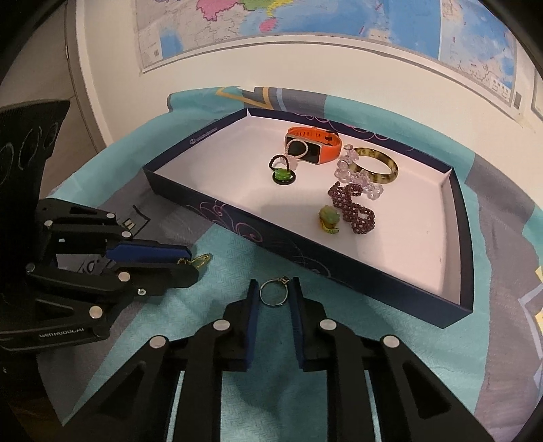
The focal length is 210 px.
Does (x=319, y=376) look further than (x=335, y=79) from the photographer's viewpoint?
No

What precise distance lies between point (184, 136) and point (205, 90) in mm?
188

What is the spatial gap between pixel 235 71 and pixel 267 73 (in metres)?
0.080

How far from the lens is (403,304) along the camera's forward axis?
10.3cm

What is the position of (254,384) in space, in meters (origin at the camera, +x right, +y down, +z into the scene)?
(-0.010, 0.081, 0.091)

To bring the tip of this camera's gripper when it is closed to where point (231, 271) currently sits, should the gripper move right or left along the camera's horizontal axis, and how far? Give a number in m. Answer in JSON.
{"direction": "left", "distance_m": 0.029}

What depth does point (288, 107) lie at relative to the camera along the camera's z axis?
0.313 meters

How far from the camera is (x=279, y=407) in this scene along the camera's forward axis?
8.2 centimetres

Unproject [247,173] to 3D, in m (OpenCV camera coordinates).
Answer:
(-0.026, -0.063, 0.204)

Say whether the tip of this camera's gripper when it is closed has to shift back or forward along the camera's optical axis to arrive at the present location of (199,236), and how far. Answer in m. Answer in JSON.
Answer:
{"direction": "forward", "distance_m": 0.029}

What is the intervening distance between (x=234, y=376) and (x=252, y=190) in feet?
0.493

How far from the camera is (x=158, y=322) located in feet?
0.374

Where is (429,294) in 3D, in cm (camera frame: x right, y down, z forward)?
(8.4, 3.2, 8.5)

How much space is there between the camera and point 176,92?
1.381 ft

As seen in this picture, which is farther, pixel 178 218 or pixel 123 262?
pixel 178 218

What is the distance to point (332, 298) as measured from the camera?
0.122 meters

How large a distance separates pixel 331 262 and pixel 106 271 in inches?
5.06

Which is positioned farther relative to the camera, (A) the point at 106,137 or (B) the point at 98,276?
(A) the point at 106,137

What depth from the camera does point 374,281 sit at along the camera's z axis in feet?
0.344

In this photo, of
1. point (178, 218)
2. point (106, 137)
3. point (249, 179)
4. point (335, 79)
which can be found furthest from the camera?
point (106, 137)

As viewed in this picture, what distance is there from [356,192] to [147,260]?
0.171 m

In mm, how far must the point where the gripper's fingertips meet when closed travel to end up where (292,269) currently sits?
20

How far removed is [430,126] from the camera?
212mm

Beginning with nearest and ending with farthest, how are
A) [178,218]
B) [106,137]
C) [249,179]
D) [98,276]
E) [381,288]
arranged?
[98,276] < [381,288] < [178,218] < [249,179] < [106,137]

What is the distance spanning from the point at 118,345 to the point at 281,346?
0.372ft

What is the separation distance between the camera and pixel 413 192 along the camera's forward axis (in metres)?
0.181

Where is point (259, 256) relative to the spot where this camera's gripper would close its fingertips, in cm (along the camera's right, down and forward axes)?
(-1.0, -2.2, 1.5)
